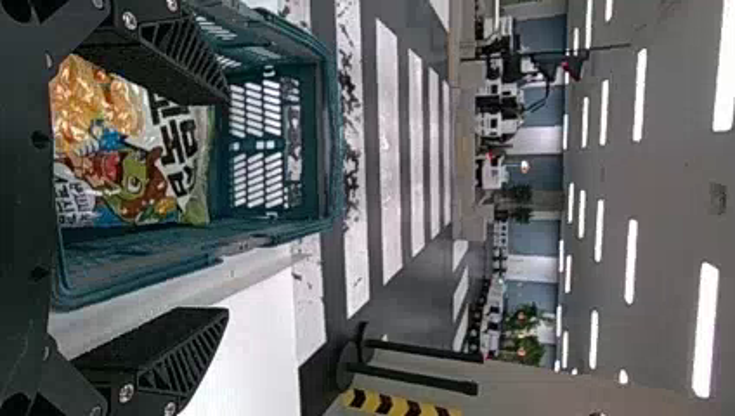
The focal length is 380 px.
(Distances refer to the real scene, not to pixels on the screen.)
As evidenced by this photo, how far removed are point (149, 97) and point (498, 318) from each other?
34.383 ft

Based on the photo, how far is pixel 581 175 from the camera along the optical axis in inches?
391.10

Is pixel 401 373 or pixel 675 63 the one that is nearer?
pixel 401 373

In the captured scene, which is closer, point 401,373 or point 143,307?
point 143,307

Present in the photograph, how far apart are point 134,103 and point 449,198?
246.62 inches

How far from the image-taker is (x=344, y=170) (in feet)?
8.336

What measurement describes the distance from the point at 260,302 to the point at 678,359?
492.6cm

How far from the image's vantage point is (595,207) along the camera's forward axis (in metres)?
8.175

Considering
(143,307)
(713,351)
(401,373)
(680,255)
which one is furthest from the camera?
(680,255)

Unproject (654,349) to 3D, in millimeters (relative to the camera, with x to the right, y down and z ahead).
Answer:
(3457, 1728, 4489)

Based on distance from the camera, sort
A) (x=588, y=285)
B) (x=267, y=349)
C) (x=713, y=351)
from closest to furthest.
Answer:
(x=267, y=349) → (x=713, y=351) → (x=588, y=285)

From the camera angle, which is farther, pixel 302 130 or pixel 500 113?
pixel 500 113

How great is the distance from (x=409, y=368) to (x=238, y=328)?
2.695m

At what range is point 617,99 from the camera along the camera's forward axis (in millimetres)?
6434

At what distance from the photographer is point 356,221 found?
9.000ft

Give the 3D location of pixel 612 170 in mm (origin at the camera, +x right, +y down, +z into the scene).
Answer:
(4387, -638, 6680)

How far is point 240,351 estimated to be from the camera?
522 mm

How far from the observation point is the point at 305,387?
7.028 feet

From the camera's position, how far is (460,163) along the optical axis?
22.893ft

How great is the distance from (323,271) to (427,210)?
9.010 feet

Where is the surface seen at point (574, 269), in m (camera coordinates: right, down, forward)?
(5.779, 1.770, 10.442)

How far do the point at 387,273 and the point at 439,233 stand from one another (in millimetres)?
2396

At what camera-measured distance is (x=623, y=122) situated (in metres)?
6.105
